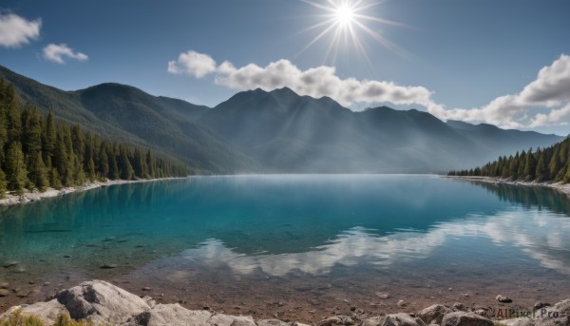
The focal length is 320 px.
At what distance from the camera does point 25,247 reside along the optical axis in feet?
115

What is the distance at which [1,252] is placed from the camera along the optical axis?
32.9 m

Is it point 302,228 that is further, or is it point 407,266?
point 302,228

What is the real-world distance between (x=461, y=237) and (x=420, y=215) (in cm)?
2358

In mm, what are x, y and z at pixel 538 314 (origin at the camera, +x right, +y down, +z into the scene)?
(12111, 7226, 15344)

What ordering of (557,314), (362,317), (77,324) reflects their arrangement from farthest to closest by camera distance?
(362,317) → (557,314) → (77,324)

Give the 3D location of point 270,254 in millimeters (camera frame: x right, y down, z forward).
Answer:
(-1528, 9463, 33281)

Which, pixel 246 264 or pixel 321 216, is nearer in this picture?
pixel 246 264

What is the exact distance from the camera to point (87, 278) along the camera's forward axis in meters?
25.1

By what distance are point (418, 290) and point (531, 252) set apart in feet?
63.7

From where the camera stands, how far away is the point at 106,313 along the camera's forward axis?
47.2ft

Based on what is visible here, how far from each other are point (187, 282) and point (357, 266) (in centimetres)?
1463

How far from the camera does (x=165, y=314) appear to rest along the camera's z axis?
1345 cm

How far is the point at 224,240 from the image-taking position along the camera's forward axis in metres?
40.1

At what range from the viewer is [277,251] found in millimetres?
34531

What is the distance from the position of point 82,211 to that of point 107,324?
64.4 metres

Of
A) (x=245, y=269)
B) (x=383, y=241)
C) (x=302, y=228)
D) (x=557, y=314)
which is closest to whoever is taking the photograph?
(x=557, y=314)

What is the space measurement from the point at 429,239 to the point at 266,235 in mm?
21393

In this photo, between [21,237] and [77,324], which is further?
[21,237]

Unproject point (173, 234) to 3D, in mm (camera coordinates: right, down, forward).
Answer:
(-15475, 9878, 44469)

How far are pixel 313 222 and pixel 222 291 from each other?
33.9 m

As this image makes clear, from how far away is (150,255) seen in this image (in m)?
32.5

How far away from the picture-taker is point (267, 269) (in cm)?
2789
